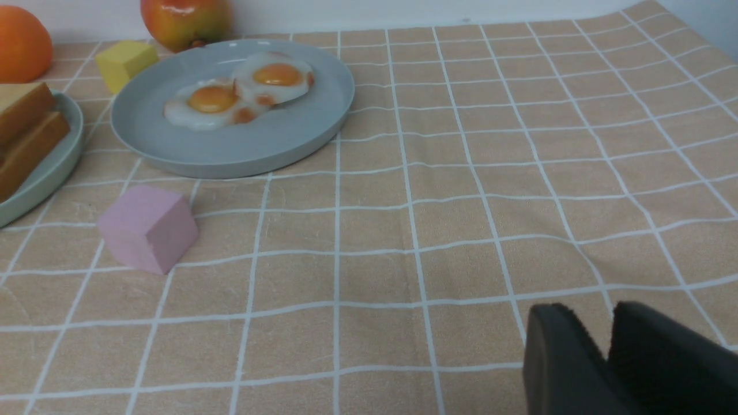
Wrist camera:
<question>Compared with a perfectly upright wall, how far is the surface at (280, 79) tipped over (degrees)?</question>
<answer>81</answer>
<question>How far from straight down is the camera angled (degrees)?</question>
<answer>48</answer>
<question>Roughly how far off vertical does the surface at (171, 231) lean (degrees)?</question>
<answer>1</answer>
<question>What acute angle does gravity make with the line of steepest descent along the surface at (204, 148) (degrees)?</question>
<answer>88</answer>
